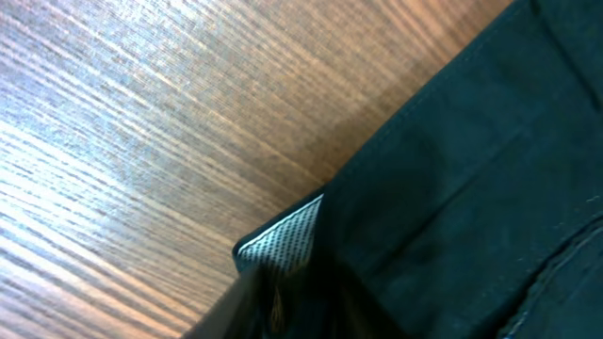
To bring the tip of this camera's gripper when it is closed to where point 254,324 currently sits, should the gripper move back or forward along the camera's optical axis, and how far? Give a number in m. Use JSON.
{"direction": "back", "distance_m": 0.018}

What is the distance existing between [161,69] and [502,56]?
111mm

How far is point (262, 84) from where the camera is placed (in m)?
0.10

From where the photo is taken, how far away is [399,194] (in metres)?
0.11

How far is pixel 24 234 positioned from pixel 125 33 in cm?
7.2

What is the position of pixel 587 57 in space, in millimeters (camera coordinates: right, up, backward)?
(100, 39, -107)

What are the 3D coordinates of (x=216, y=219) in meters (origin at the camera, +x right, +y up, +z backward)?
(-0.030, -0.017, -0.106)

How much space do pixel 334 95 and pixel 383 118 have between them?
1.9cm

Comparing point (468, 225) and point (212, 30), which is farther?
point (468, 225)

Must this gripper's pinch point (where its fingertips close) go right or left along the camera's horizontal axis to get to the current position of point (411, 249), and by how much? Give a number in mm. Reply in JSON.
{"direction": "right", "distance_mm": 42}

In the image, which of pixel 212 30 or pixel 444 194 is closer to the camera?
pixel 212 30

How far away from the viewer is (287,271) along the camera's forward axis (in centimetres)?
9.8

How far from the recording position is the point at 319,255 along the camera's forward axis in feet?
0.33

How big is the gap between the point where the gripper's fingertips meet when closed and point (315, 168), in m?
0.04

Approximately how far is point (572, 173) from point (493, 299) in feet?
0.19

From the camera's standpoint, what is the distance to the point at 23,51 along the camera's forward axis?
0.08m

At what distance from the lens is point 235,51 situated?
3.65 inches

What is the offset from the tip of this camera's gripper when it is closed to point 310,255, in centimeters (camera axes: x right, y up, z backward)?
(0.4, 0.6, -0.4)

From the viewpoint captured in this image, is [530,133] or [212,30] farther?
[530,133]

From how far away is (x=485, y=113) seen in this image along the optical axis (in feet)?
0.35

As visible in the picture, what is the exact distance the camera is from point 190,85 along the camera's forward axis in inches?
3.67

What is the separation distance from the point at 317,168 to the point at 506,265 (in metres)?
0.09

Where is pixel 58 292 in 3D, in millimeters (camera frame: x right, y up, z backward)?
(-84, -42, -104)

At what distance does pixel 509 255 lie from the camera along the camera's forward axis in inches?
4.78

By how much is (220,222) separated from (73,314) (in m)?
0.06
